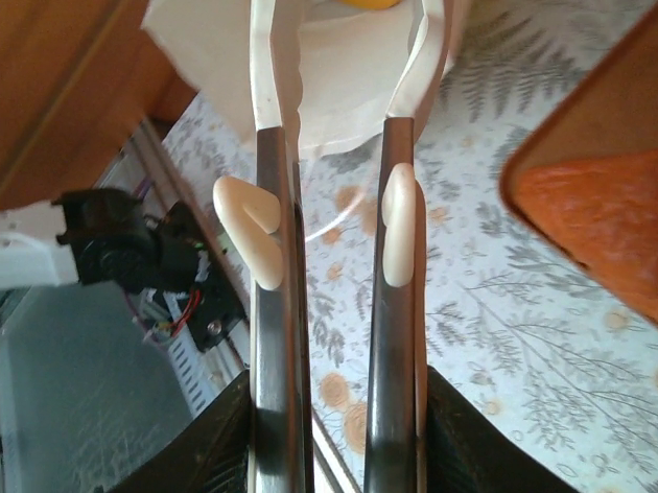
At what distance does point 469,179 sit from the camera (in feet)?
1.089

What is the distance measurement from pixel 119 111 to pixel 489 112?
55.1 cm

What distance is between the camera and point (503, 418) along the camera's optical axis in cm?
27.4

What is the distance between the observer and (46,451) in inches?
21.91

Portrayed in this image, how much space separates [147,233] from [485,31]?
36.1 centimetres

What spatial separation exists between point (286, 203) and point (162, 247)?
36.1cm

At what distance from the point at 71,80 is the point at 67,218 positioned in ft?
1.052

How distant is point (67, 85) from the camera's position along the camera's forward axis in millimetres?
566

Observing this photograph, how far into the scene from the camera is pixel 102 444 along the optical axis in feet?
1.619

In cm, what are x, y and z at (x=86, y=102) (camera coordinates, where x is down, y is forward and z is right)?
(-21.1, 59.4, -35.7)

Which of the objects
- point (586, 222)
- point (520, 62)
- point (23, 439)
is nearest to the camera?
point (586, 222)

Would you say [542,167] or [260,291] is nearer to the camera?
[260,291]

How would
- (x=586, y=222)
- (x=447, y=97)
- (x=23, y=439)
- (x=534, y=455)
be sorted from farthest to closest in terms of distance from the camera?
(x=23, y=439)
(x=447, y=97)
(x=534, y=455)
(x=586, y=222)

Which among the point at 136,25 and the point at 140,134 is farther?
the point at 140,134

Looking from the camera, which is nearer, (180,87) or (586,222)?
(586,222)

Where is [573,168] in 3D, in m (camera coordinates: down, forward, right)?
(-0.050, 0.259, 0.157)

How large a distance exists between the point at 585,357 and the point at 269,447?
0.255 m

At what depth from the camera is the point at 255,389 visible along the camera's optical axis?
0.262ft

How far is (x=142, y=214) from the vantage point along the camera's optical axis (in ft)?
1.305

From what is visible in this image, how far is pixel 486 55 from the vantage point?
0.353 meters

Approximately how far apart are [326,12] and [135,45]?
0.310 meters

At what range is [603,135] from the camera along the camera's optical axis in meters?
0.281

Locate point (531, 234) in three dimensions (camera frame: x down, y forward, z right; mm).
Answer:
(-9, 295, 147)
